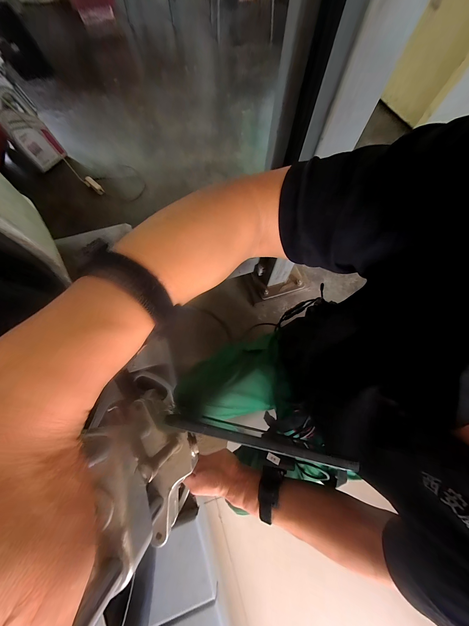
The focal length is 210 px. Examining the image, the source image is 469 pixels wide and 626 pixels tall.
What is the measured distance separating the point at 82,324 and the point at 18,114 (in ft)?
5.414

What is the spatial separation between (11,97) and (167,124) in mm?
731

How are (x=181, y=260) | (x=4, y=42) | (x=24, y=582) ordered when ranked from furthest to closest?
(x=4, y=42) → (x=181, y=260) → (x=24, y=582)

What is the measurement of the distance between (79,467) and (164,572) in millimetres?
657

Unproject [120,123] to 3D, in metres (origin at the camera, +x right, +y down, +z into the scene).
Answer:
(-0.660, -1.097, 1.225)

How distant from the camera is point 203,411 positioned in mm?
516

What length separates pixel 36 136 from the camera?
3.591 ft

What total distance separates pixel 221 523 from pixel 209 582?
0.263 meters

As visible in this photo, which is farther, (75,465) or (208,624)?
(208,624)

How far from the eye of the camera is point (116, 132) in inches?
46.11

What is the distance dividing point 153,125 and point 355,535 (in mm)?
1896

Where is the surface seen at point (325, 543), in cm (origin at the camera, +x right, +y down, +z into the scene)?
(13.3, 33.6, 30.8)

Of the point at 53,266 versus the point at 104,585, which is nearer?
the point at 104,585

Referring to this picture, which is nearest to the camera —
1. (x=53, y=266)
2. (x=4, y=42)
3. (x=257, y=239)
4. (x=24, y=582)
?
(x=24, y=582)

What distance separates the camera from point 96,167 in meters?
1.241

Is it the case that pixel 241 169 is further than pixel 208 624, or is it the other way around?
pixel 241 169

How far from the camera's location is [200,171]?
128.2cm

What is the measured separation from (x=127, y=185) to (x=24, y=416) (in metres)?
1.435

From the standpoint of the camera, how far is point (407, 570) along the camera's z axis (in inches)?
9.44

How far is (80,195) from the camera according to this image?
1162mm

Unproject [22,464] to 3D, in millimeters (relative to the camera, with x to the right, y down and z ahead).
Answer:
(-89, 64, 89)

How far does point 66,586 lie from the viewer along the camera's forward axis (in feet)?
0.265

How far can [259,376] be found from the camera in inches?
20.91
